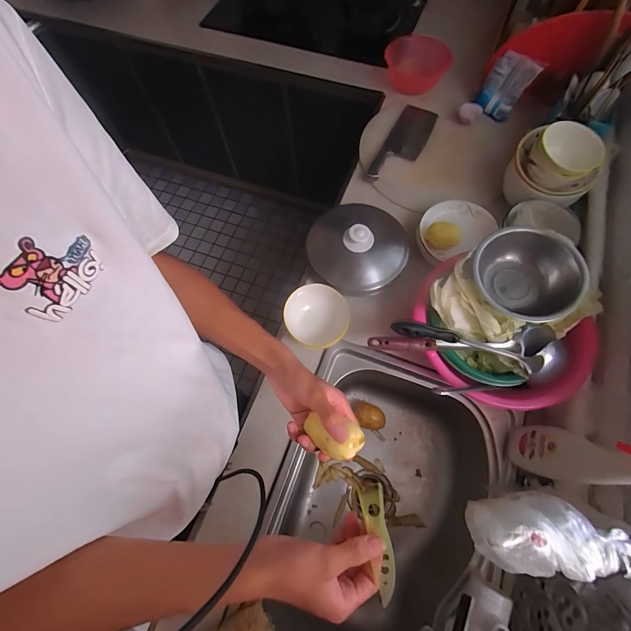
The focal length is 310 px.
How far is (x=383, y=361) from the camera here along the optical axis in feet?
2.18

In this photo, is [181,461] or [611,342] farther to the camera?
[611,342]

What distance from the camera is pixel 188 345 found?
387 millimetres

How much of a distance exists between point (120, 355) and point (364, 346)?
1.556 feet

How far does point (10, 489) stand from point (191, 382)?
0.19 meters

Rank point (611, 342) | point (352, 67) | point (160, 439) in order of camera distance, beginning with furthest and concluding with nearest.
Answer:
point (352, 67) → point (611, 342) → point (160, 439)

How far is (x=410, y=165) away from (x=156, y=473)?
0.87m

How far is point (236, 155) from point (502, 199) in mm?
1269

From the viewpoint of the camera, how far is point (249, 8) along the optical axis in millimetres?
1140

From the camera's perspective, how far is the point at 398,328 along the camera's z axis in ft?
1.77

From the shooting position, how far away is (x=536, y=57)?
767mm

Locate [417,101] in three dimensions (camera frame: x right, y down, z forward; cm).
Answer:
(30.0, -62.8, 90.7)

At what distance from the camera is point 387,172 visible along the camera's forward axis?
826 millimetres

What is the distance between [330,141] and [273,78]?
0.32 metres

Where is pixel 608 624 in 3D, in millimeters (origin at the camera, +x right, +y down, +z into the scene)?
(381, 402, 401)

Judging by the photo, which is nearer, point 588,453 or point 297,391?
point 297,391

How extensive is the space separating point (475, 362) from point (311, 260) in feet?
1.34

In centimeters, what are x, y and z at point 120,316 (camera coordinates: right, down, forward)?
(-18.4, 0.1, 29.2)

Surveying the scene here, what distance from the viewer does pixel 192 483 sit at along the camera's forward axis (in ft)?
1.44

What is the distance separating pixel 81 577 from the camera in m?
0.28

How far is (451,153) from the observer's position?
0.85 m

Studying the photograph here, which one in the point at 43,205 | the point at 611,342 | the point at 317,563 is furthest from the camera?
the point at 611,342

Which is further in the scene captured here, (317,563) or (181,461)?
(181,461)
